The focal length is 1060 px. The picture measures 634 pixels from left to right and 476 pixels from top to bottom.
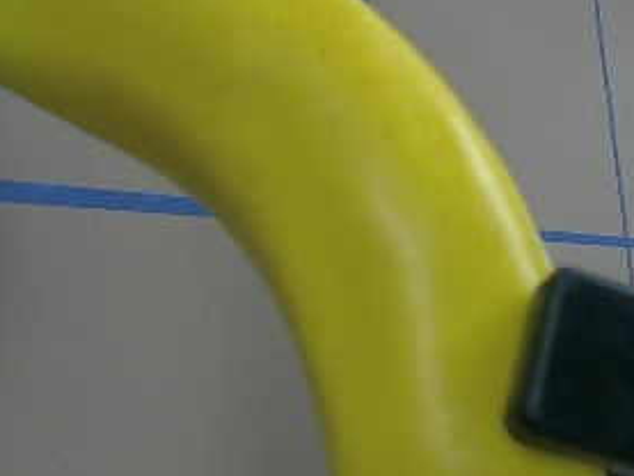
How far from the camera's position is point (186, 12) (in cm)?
16.0

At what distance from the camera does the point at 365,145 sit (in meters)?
0.15

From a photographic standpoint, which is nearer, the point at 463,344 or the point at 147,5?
the point at 463,344

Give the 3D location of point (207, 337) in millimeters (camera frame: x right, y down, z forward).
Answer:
(-57, 52, 562)

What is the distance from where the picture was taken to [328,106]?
0.15 meters

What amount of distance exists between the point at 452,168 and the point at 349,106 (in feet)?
0.06

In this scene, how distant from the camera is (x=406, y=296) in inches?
5.51

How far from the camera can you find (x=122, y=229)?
0.53m

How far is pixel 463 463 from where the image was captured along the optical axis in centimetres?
13.7

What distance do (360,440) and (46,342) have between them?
1.200 ft

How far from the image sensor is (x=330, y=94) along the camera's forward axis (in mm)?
150

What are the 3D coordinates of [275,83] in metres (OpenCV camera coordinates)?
(-0.006, -0.022, 0.152)

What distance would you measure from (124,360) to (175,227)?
0.253ft

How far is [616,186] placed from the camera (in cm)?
101.6

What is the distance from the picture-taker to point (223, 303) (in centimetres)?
57.5

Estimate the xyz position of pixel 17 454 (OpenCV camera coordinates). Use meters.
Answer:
(-0.128, 0.093, 0.464)

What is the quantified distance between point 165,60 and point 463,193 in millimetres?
49

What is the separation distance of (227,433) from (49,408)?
0.11m

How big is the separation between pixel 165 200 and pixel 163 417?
0.364 feet
